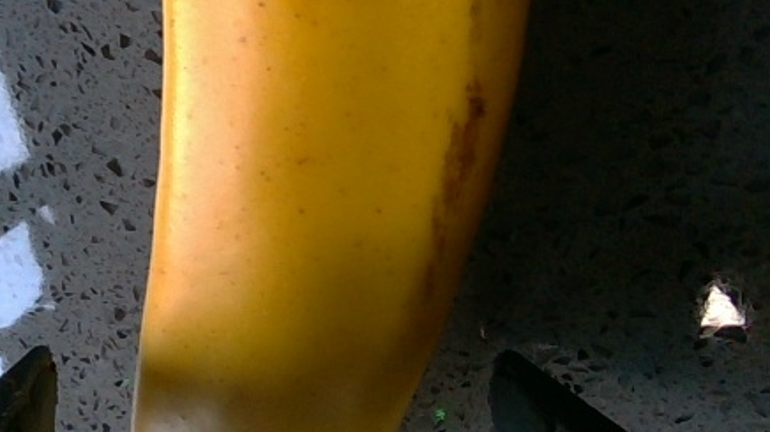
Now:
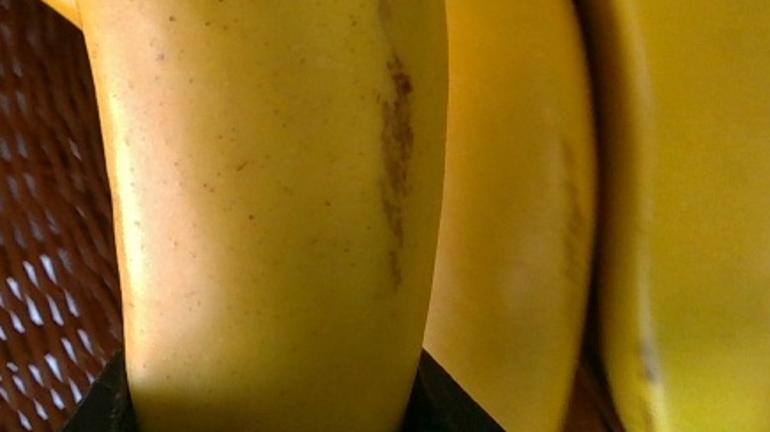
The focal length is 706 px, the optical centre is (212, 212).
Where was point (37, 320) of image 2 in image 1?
out of view
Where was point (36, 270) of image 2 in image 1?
out of view
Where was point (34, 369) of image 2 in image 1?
out of view
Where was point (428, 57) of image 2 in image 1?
moved
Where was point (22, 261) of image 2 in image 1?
out of view
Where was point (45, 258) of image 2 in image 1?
out of view
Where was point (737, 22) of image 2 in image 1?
out of view
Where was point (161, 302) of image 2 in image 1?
moved
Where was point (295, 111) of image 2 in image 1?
moved
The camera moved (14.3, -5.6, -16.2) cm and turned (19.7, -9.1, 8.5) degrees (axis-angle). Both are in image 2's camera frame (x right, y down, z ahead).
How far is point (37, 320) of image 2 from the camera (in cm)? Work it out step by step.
In image 1: out of view, so can't triangulate
Estimated depth ~ 18.7 cm
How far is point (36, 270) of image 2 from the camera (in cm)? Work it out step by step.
In image 1: out of view, so can't triangulate
Estimated depth ~ 19.0 cm
